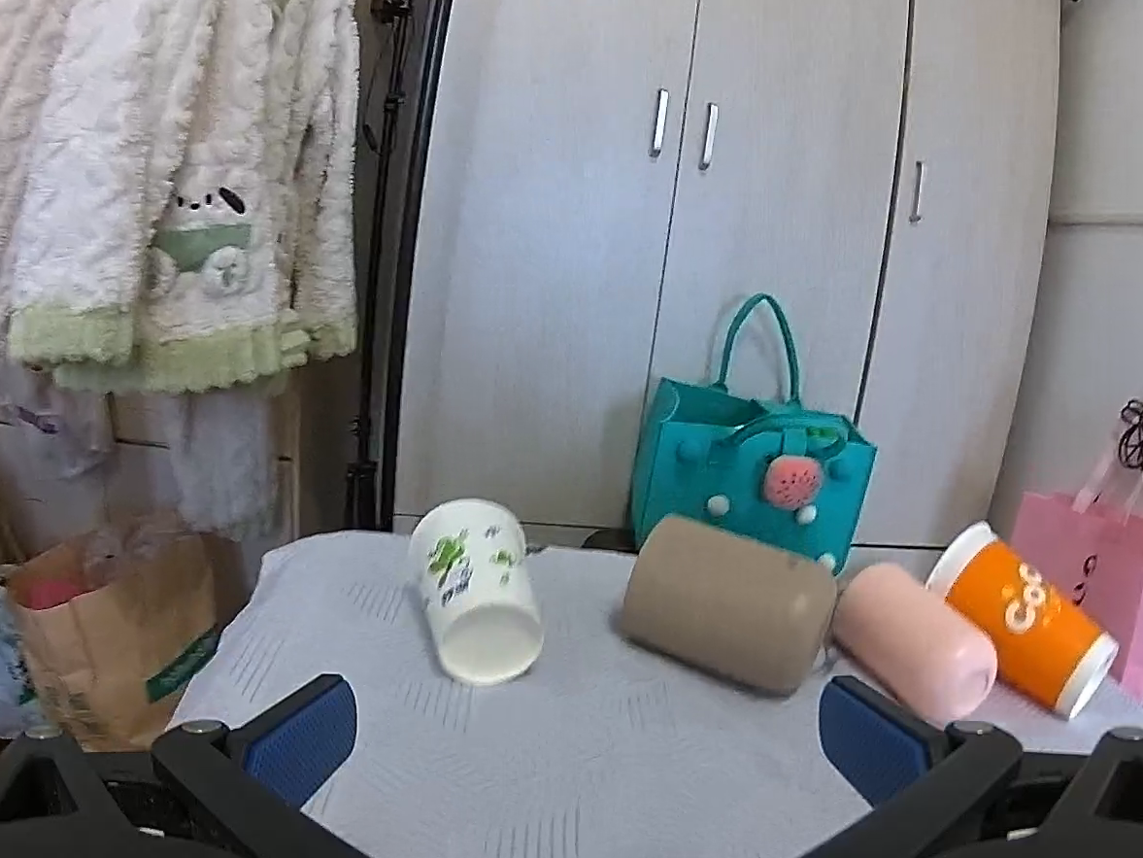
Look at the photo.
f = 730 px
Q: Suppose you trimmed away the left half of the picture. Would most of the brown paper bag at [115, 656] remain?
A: no
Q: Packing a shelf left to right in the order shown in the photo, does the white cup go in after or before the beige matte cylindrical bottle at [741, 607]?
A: before
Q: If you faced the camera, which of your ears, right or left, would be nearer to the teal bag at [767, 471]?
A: left
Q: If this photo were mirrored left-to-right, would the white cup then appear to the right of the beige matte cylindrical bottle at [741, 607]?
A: yes
